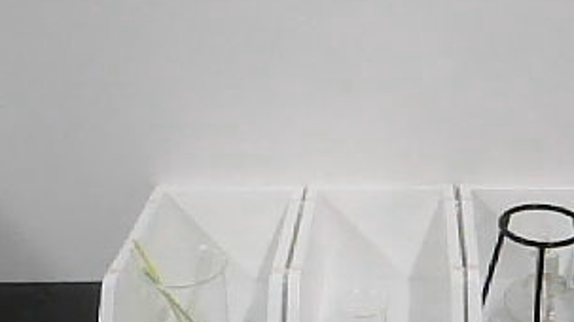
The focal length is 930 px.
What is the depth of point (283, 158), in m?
0.966
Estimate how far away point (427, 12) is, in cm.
90.7
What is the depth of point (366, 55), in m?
0.922
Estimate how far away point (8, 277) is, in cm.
102.1
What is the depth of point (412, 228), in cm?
98.7
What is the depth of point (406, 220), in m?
0.984
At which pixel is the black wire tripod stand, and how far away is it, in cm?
(506, 233), 98.0 cm
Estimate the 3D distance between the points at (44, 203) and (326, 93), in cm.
32.8
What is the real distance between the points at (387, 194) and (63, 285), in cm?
37.4
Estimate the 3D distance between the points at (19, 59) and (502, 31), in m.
0.479
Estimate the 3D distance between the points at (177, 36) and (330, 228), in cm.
24.9
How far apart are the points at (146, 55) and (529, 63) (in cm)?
37.7
